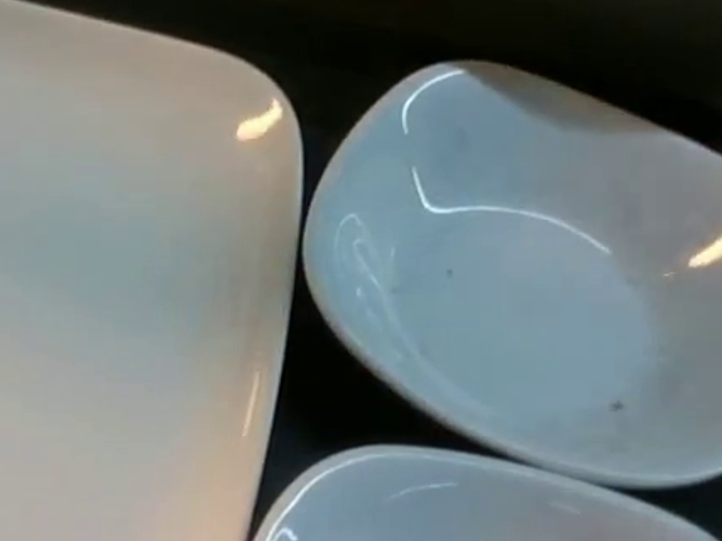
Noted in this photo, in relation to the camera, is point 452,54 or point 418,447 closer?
point 418,447

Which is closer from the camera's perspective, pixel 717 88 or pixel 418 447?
pixel 418 447

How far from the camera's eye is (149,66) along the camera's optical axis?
43.7 cm

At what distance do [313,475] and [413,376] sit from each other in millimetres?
39

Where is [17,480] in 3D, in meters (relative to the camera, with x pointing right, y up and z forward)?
(-0.082, -0.051, 0.363)

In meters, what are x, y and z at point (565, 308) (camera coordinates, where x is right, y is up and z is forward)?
(0.055, -0.010, 0.431)

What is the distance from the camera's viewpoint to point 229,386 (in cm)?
39.2

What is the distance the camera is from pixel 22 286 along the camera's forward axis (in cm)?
39.7

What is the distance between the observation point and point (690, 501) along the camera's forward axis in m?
0.40

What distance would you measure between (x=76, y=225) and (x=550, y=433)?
0.14 meters

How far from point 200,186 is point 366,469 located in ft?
0.34

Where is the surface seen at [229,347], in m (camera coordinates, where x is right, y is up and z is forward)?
(-0.034, -0.020, 0.399)

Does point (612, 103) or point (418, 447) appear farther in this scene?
point (612, 103)

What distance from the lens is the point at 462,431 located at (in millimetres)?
378

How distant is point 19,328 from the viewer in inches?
15.31

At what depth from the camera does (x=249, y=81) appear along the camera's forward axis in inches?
17.08

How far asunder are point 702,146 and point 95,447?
190 mm

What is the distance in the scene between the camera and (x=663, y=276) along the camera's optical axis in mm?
440

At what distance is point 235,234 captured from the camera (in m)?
0.42

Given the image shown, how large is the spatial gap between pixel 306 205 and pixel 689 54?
0.392 feet
